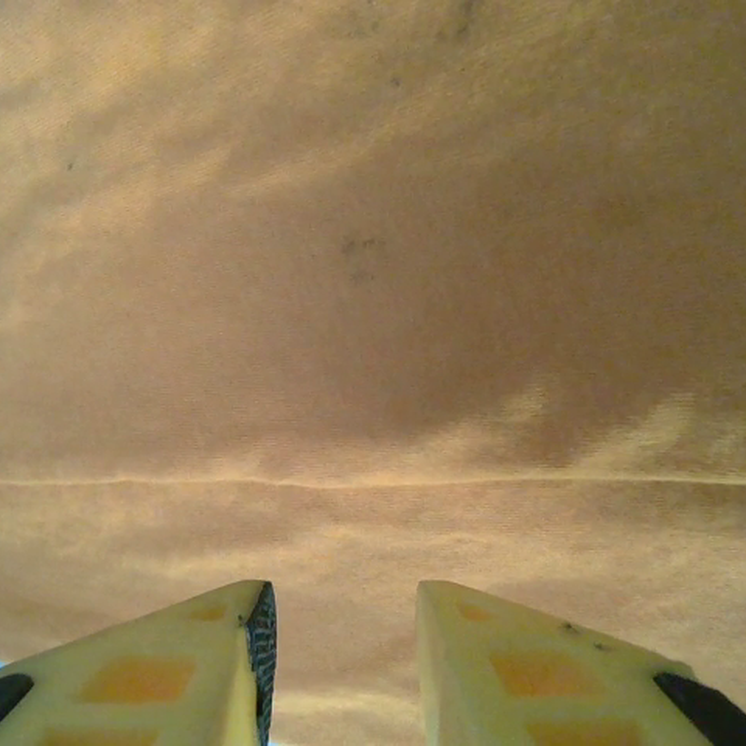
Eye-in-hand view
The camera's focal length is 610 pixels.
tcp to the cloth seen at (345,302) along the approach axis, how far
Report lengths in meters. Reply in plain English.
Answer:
0.042 metres in the pointing direction.
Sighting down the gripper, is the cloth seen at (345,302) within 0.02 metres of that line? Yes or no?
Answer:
no
